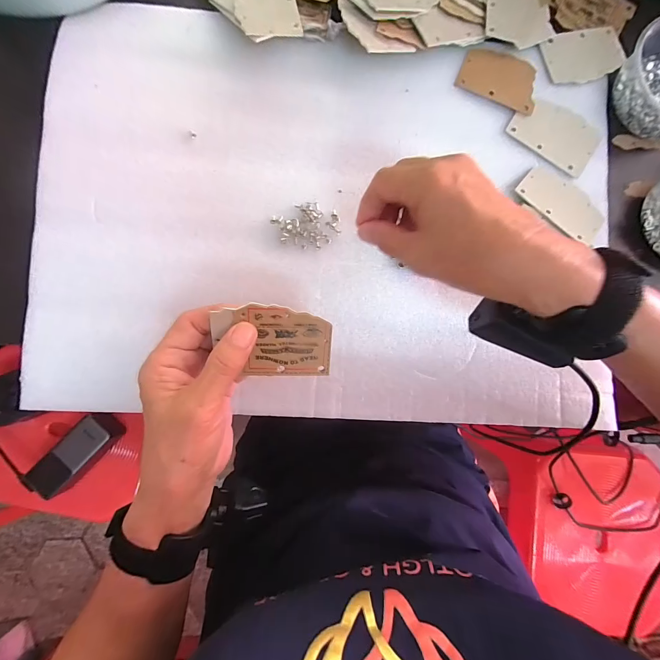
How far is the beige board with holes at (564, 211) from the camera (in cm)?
30.7
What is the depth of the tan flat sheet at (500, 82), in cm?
31.7
